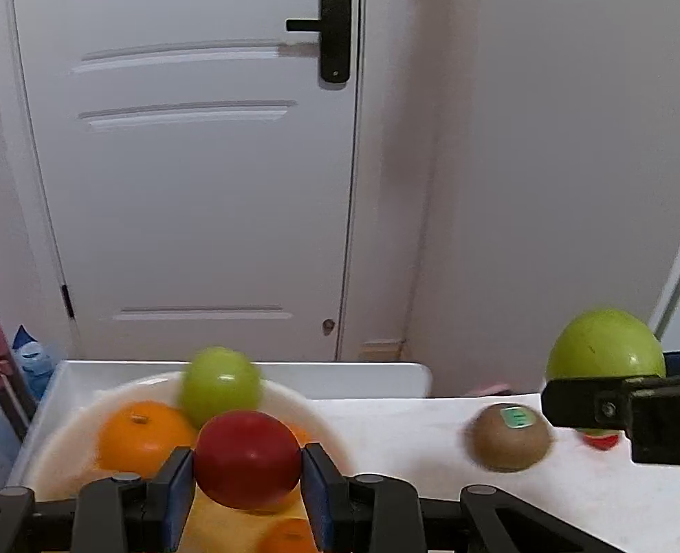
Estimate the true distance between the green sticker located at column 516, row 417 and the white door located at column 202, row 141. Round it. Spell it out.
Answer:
thirty-eight inches
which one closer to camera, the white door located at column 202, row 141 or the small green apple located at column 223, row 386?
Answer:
the small green apple
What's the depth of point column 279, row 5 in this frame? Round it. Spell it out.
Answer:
thirty-eight inches
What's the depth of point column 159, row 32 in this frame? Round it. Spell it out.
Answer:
thirty-seven inches
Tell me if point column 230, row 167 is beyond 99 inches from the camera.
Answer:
no
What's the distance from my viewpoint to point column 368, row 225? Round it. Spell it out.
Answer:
forty-nine inches
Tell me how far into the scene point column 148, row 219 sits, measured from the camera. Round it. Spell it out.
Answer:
forty-six inches
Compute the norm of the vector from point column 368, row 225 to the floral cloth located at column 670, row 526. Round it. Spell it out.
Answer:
forty inches
